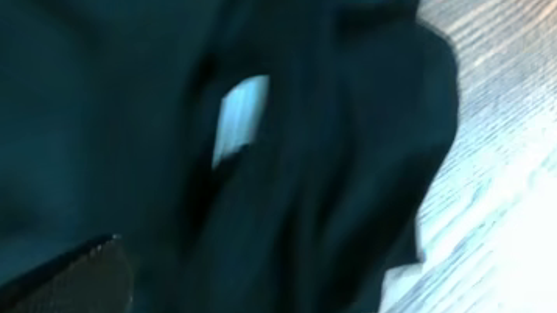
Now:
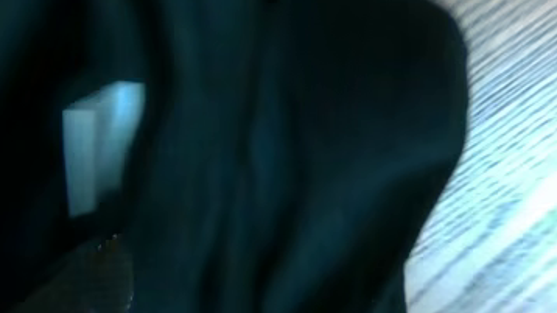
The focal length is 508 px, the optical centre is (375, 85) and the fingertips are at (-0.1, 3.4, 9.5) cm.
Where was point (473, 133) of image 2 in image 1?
[461, 127]
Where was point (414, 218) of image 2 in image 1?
[422, 184]
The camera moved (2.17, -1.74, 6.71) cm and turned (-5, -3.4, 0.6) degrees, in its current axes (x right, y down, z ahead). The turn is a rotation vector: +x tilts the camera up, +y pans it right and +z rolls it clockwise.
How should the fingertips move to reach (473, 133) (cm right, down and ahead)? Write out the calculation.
Match in image 1: (461, 127)
Lens distortion: small
Corrected for the turn = (461, 127) rotated by (5, 3.4, -0.6) degrees = (492, 82)
Shift in y = 82 - 133 = -51 px
Pixels from centre = 82 - 85 = -3 px
Depth = (focal length · move down - pixels from centre · move ahead) / shift = (508 · (-1.74) - (-3) · 6.71) / (-51) = (-883.92 - (-20.13)) / (-51) = -863.79 / (-51) = 16.9 cm
Right of the camera = (x - centre x) · depth / focal length = (473 - 375) · 16.9 / 508 = 3.3 cm
Down from the camera = (y - centre y) · depth / focal length = (133 - 85) · 16.9 / 508 = 1.6 cm
Offset = (right, down, depth) - fingertips = (3.3, 1.6, 16.9) - (-0.1, 3.4, 9.5) = (3.4, -1.8, 7.4) cm
Between the fingers? no
